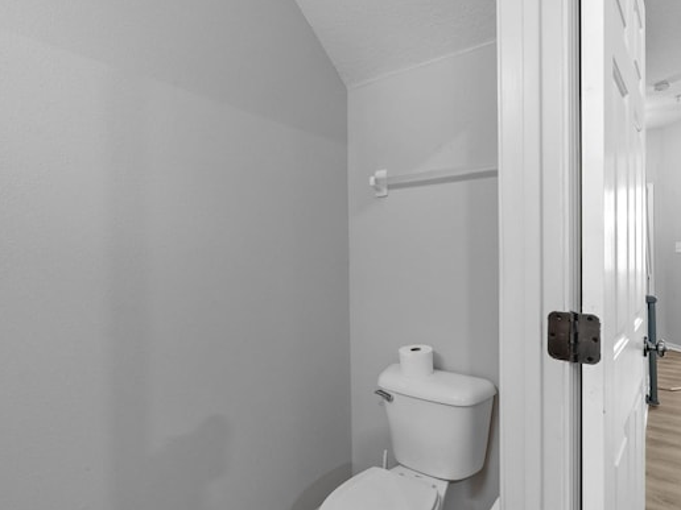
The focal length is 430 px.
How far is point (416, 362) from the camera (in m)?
1.632
